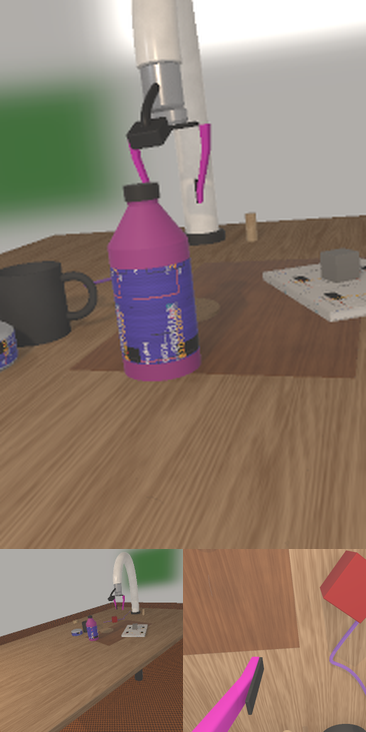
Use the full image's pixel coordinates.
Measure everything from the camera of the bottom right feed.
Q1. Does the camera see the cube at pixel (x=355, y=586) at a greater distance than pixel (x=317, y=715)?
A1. No

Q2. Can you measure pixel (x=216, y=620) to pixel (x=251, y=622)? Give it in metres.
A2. 0.045 m

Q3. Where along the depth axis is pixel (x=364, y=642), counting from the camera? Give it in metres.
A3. 0.212 m

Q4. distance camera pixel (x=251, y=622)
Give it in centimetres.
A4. 22.3 cm

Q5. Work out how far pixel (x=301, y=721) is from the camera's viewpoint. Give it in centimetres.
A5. 30.7 cm

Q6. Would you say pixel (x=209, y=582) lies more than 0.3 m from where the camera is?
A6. No

